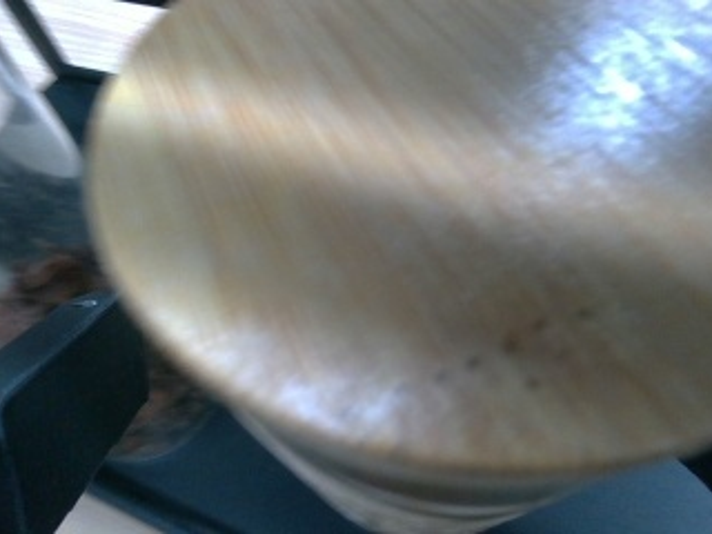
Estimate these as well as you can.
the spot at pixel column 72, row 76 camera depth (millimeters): 293
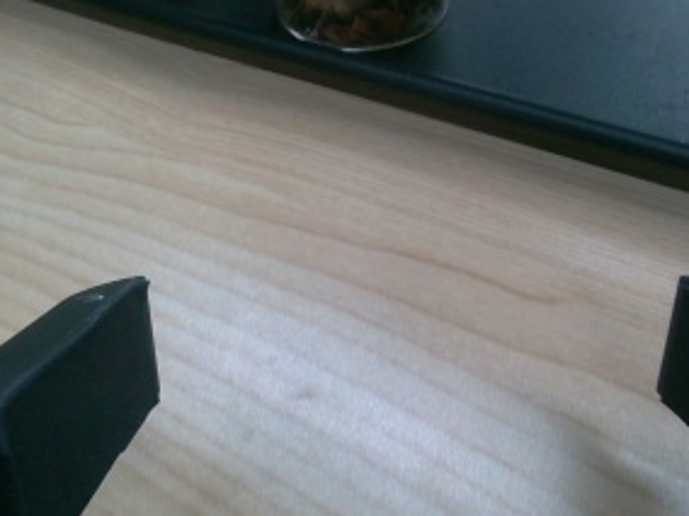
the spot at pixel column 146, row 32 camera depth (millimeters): 209
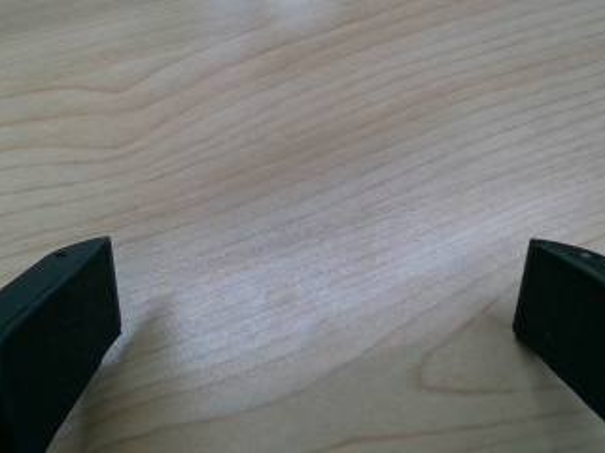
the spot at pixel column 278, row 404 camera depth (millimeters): 92
